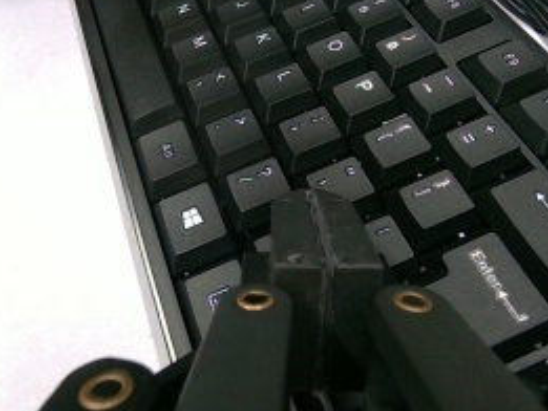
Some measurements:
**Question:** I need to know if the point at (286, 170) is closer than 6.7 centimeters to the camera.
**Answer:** no

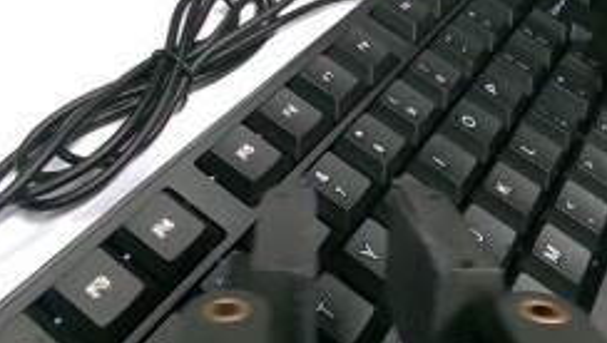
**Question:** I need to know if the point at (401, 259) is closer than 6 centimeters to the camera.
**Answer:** no

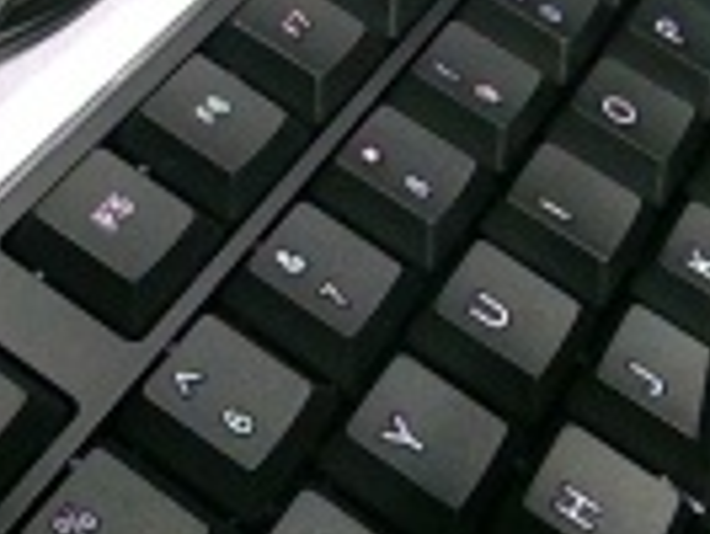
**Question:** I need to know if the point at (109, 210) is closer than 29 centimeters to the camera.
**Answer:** yes

